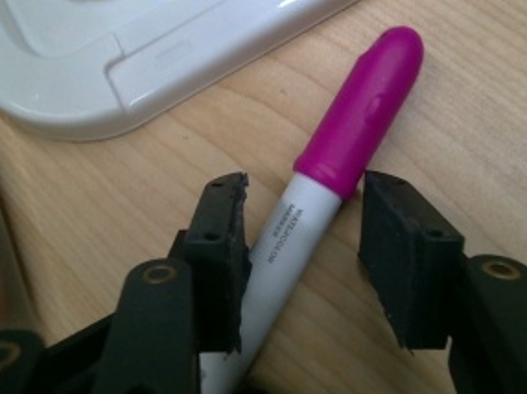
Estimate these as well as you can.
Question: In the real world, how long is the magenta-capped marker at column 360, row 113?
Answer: Somewhere around 4cm.

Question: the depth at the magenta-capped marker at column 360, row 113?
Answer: Around 9cm.

